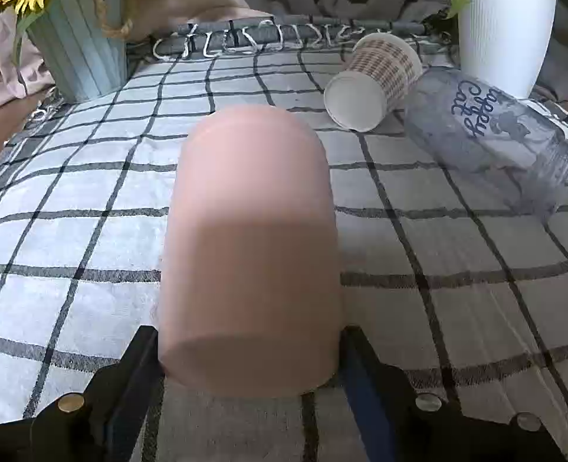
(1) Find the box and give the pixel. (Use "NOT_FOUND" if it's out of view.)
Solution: NOT_FOUND
(2) I want the one farther from the camera, the checked cloth near (460, 312) or the point at (459, 399). Answer in a sentence. (Use "NOT_FOUND" if it's out of view.)
Solution: The checked cloth near (460, 312), it's more distant.
(3) Could you estimate how far the paper cup is from the camera? Tell me briefly. (Use "NOT_FOUND" if it's out of view.)
Solution: 260 mm from the camera.
(4) Distance of the pink cup from the lens? Tell me briefly. (Use "NOT_FOUND" if it's out of view.)
Solution: 108 mm or so.
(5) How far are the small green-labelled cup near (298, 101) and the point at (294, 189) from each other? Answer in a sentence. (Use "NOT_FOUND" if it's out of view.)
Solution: NOT_FOUND
